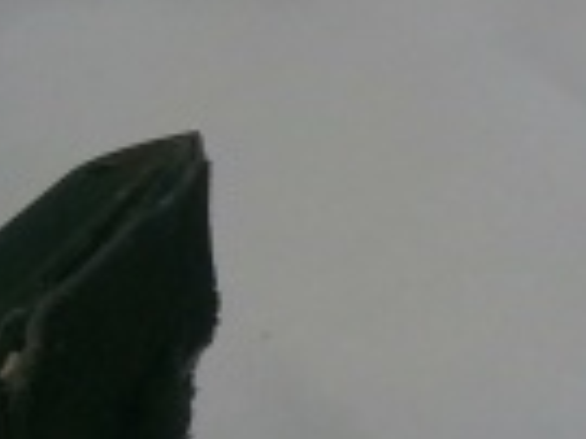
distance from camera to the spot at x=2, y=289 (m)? 0.069 m
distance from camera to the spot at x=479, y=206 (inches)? 10.0 in
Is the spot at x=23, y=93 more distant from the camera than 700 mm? nope
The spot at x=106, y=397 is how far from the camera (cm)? 7.5 cm
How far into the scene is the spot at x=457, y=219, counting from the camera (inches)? 9.9 in
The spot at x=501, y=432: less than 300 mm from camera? yep
